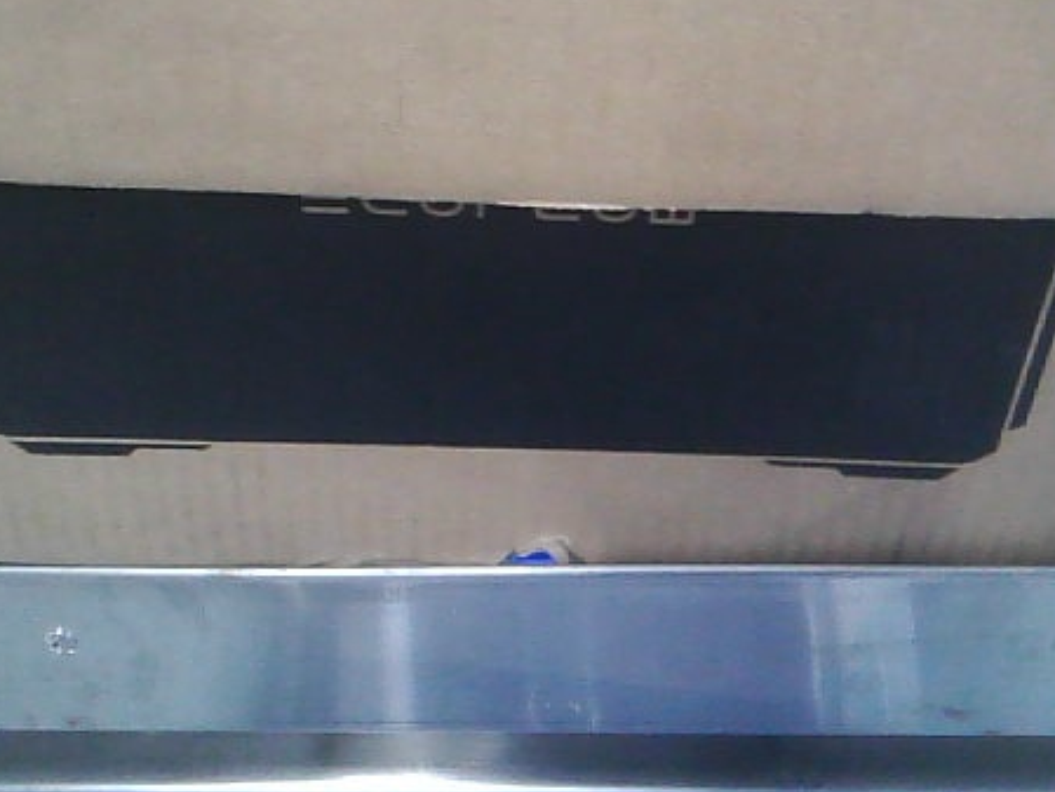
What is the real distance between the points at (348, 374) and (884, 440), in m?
0.129
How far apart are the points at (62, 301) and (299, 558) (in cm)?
9.0
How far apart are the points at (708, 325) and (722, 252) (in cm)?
1.9
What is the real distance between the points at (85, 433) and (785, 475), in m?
0.169
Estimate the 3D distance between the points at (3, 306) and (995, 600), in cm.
25.1
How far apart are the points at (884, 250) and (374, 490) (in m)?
0.134
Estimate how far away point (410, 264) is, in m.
0.252
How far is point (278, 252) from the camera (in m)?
0.250
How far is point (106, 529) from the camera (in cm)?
29.2
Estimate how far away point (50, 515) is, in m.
0.289
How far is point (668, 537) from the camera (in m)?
0.295
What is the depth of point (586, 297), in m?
0.257
